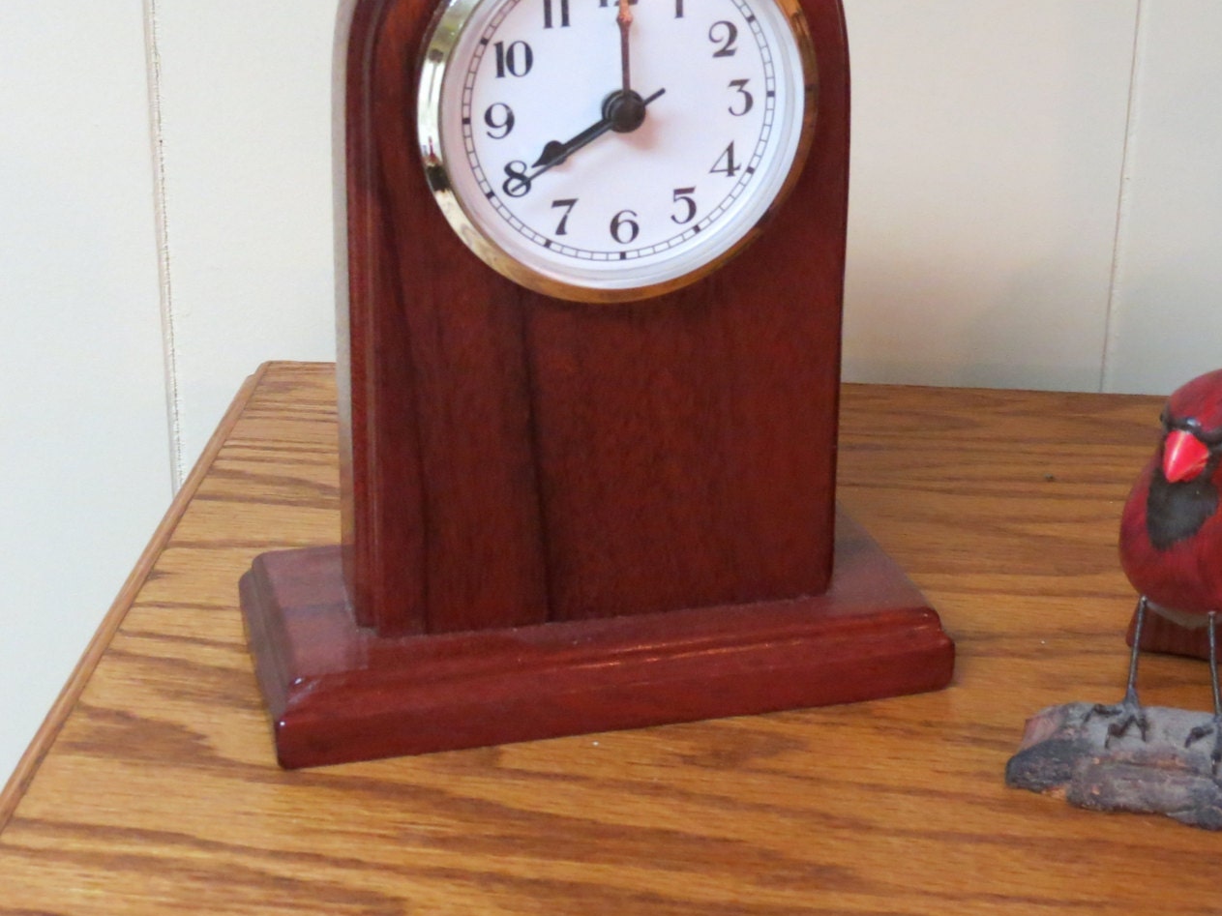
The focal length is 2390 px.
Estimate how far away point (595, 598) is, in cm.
55.9
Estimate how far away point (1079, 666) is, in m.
0.572
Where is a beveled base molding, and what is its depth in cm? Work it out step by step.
Position in the image: (572, 660)
Opposite edges: (258, 677), (949, 642)
Apparent size = √((949 − 258)² + (677 − 642)²) = 692 px
Actual size ≈ 15.8 cm
Depth = focal length × actual size / apparent size = 2390 × 15.8 / 692 = 54.6 cm
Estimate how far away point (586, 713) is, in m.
0.540
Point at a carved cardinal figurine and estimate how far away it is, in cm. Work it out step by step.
Position in the image: (1195, 540)
Opposite edges: (1186, 743), (1215, 371)
Apparent size = √((1215 − 1186)² + (743 − 371)²) = 373 px
Actual size ≈ 8.4 cm
Depth = focal length × actual size / apparent size = 2390 × 8.4 / 373 = 53.8 cm
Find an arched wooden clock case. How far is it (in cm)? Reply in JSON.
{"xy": [575, 413], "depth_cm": 54.4}
